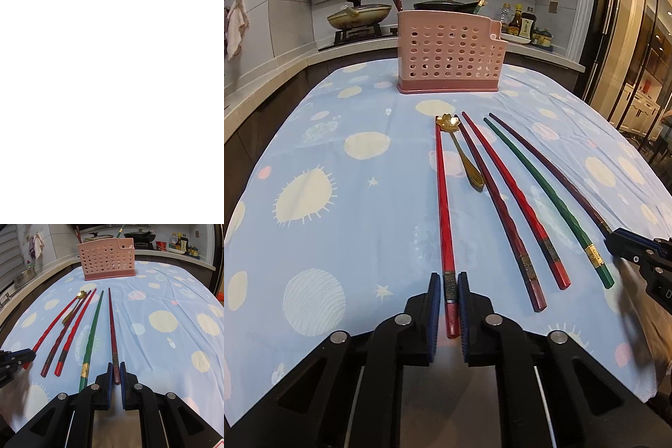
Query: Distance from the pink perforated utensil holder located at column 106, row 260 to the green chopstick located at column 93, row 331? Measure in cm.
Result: 26.4
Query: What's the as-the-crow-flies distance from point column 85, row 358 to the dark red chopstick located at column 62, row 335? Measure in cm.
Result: 7.0
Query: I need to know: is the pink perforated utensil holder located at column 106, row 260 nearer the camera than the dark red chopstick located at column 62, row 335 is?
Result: No.
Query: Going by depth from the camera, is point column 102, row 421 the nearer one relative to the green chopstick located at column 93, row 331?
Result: Yes.
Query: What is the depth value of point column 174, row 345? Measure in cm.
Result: 13.3
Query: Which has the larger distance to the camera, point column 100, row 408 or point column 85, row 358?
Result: point column 85, row 358
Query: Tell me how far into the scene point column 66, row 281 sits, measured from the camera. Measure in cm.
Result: 38.8
